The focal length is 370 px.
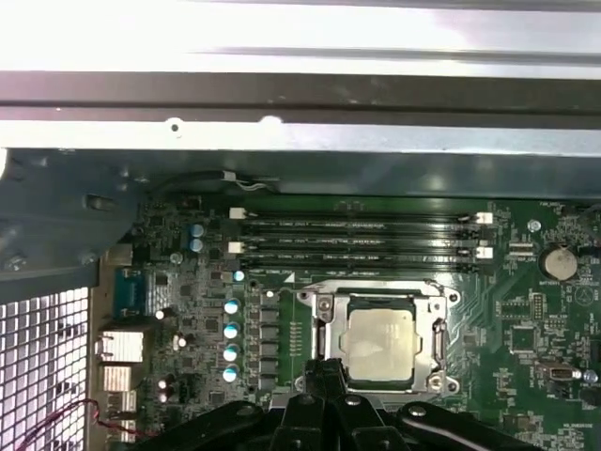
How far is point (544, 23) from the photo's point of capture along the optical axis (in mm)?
262

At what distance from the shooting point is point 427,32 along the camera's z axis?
0.863ft

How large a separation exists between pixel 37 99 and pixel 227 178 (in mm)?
109

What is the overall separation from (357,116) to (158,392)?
208mm

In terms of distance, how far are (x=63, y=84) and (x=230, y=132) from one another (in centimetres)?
4.2

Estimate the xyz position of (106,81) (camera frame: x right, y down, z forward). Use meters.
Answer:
(-0.046, -0.035, 0.088)

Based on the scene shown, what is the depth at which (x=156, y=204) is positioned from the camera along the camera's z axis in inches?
9.35

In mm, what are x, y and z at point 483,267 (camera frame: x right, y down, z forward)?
(109, 22, 219)

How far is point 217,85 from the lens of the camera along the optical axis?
8.8 cm

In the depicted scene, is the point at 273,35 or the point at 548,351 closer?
the point at 548,351

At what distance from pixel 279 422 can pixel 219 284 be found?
137 mm

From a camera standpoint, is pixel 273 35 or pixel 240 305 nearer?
pixel 240 305

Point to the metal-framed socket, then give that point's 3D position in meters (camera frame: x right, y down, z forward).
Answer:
(319, 324), at (0.013, 0.059, 0.231)

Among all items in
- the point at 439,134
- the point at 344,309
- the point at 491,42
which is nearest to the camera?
the point at 439,134

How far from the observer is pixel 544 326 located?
23.4 cm

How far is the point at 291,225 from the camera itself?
23.5cm

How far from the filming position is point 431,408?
10.9cm

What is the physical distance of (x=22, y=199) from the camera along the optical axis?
112 mm

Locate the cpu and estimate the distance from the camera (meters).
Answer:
(380, 333), 0.226 meters
